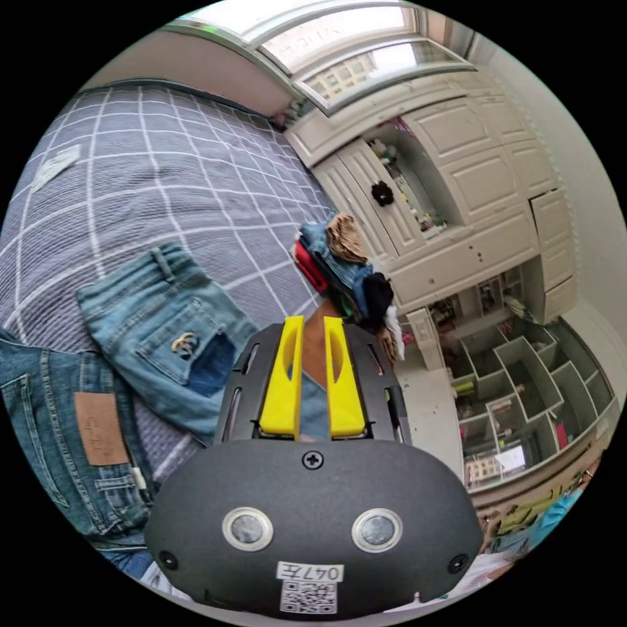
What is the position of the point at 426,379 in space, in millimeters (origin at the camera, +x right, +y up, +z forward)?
(1709, -939, 2430)

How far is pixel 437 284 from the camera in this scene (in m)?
1.842

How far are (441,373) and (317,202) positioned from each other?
2826mm

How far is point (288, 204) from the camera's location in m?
1.132

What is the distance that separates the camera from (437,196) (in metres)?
1.693

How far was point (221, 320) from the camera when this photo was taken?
0.446 metres

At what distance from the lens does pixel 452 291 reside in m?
1.779

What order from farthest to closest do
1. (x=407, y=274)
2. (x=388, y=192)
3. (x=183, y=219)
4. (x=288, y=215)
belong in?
(x=407, y=274), (x=388, y=192), (x=288, y=215), (x=183, y=219)

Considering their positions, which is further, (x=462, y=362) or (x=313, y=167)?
(x=462, y=362)

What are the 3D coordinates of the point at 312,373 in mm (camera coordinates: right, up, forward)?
(-9, -232, 752)

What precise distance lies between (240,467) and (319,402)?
709 mm

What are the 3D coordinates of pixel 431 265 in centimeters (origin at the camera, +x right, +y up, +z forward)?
(130.3, 58.3, 176.7)

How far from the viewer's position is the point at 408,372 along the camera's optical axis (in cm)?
274.8

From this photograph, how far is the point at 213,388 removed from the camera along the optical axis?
366 millimetres

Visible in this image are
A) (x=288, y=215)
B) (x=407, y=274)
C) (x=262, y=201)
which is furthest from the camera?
(x=407, y=274)

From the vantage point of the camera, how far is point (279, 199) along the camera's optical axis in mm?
1058

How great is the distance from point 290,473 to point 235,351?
45.9 centimetres

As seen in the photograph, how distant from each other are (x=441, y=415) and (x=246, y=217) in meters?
2.788

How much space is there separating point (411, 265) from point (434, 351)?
1308mm

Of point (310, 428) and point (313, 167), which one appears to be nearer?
point (310, 428)

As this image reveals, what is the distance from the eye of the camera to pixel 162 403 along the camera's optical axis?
25.6cm

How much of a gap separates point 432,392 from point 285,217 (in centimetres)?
276.0

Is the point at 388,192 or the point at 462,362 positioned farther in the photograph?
the point at 462,362
